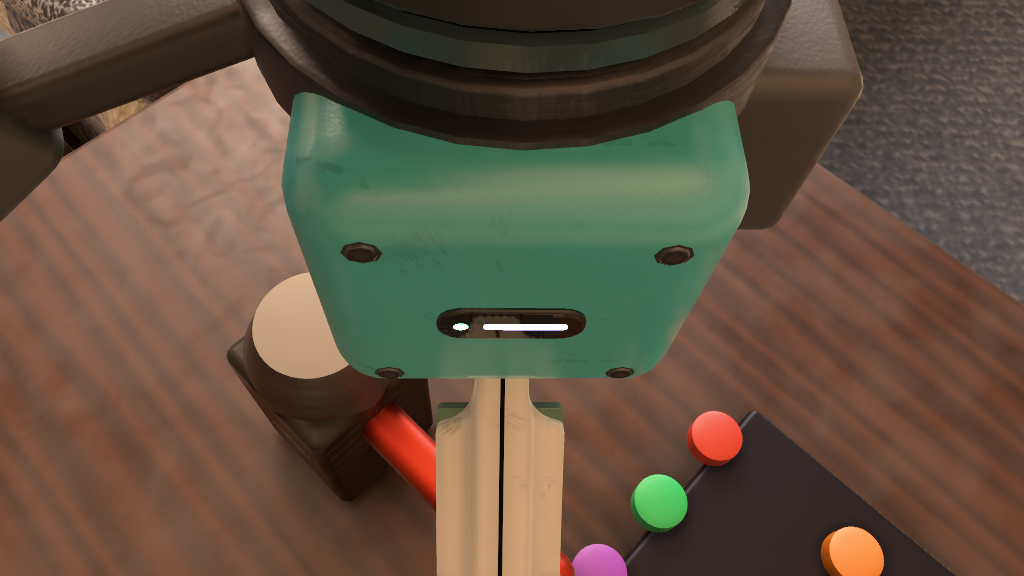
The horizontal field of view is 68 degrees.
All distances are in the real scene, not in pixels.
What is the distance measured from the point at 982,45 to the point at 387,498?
69.92 inches

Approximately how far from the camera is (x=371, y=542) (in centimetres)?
42.7

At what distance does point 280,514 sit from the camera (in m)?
0.432

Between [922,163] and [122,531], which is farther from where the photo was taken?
[922,163]

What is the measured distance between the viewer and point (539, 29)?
6.9cm

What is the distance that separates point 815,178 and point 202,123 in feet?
1.484

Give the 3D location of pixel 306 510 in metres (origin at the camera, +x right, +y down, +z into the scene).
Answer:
(-0.116, 0.126, 0.434)

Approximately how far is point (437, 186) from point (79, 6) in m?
0.733

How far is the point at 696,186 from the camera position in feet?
0.259

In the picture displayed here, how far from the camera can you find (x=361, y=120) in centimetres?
7.9

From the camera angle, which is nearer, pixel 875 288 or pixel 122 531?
pixel 122 531

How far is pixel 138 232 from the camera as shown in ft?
1.687

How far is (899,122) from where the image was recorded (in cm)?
155.4

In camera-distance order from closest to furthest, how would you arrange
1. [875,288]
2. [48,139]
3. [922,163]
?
[48,139] < [875,288] < [922,163]

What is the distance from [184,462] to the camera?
443mm

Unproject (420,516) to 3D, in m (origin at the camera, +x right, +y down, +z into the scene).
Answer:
(-0.052, 0.130, 0.435)

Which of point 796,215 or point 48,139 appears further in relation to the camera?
point 796,215

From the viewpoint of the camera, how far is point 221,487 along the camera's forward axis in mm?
437

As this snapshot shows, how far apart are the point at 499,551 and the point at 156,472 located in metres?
0.376

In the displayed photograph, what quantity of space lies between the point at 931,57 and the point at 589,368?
6.057 feet

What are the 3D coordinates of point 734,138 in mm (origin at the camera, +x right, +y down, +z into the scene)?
(24, -16, 83)

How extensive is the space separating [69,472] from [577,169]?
18.03 inches

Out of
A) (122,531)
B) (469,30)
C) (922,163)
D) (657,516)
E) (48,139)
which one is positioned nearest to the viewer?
(469,30)
